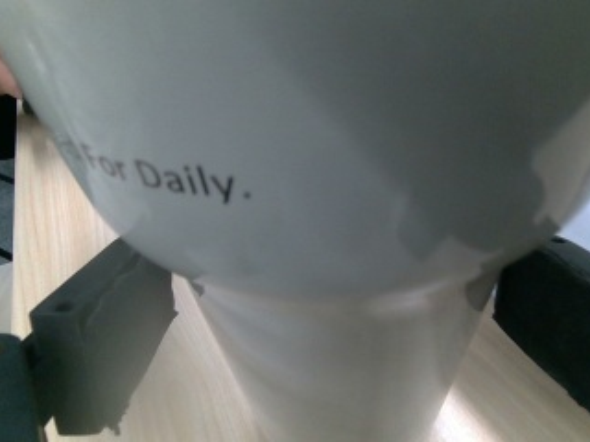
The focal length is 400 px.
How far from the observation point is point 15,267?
26.3cm

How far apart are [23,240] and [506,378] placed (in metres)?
0.311

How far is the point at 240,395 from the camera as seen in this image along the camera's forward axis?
190 millimetres

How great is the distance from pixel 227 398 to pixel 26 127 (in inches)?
14.67

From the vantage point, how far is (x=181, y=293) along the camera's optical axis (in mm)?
237

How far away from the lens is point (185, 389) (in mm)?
193

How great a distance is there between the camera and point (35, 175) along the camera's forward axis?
34.2cm

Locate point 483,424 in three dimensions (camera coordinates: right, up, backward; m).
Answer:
(0.080, -0.087, -0.169)

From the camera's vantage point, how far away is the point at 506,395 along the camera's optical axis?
0.577 ft

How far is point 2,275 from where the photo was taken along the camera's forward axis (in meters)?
0.355

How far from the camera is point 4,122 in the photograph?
4.412 ft

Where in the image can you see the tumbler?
[323,185]

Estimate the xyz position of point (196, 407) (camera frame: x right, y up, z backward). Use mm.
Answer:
(-46, -87, -187)

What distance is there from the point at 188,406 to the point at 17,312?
0.130m
